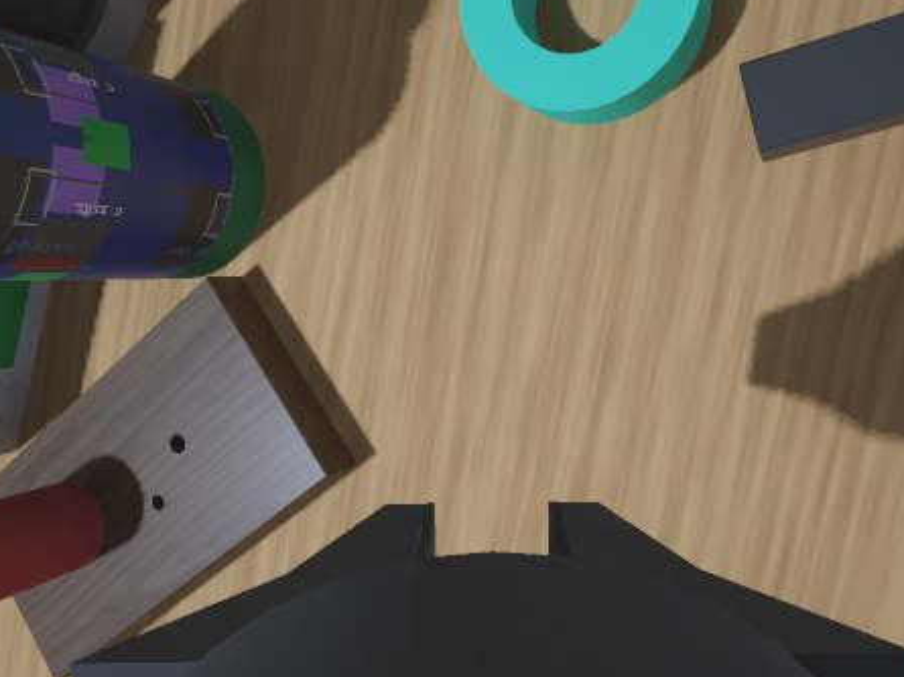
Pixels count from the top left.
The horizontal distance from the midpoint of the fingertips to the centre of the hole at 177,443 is 5.1 inches.
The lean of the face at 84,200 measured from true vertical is 0 deg.
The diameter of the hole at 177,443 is 0.2 inches.
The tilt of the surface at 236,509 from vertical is 90 deg.
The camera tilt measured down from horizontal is 66 deg.
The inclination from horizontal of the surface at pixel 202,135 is 90 deg.
